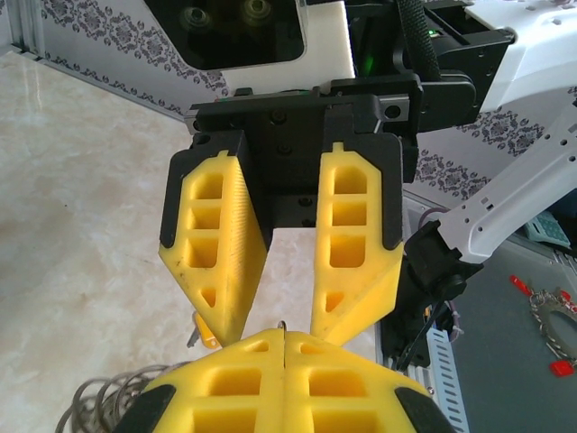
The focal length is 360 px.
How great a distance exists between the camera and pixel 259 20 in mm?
108

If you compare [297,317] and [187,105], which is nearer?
[297,317]

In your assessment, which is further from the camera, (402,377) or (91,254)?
(91,254)

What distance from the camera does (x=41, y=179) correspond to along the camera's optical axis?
462mm

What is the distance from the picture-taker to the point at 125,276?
0.416 m

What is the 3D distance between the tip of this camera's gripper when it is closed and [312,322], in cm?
1.1

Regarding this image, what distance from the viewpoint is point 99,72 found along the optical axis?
715 mm

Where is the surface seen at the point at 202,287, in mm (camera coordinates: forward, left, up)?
(111, 25, -21)

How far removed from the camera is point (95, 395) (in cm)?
32.4

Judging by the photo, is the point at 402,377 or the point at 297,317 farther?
the point at 297,317

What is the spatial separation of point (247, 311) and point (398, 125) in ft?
0.313

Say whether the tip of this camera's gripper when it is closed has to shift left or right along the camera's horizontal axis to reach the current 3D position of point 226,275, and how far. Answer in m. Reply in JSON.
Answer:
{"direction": "left", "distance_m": 0.018}

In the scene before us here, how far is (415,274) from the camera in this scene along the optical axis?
18.89 inches

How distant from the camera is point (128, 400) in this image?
1.089 ft

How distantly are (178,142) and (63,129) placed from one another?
17.4 cm

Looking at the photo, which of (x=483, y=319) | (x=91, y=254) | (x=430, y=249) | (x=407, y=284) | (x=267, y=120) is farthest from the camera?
(x=483, y=319)

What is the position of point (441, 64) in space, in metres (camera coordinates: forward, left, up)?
(0.197, -0.089, 0.087)

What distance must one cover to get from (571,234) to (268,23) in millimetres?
1102

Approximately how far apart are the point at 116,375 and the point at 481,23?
0.415m

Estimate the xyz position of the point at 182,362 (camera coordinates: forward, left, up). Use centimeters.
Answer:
(37.5, 10.6, -15.1)

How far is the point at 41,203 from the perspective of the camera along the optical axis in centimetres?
43.9

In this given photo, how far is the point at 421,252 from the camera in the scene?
1.526ft

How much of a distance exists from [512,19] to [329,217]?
0.210m

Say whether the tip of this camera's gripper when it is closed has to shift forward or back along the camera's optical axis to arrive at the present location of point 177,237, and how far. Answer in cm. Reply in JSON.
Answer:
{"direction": "forward", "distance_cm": 2.5}

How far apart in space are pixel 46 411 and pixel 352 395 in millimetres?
346

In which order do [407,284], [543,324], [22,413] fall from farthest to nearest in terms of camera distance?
[543,324] → [407,284] → [22,413]

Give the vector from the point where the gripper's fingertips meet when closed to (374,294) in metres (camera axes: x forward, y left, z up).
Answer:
(0.010, -0.026, 0.012)
